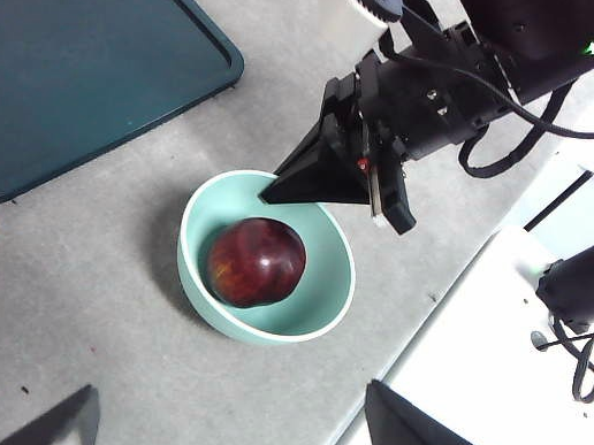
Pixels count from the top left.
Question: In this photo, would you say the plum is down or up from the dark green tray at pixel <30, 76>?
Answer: down

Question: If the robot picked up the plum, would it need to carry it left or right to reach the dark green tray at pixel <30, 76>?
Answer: left

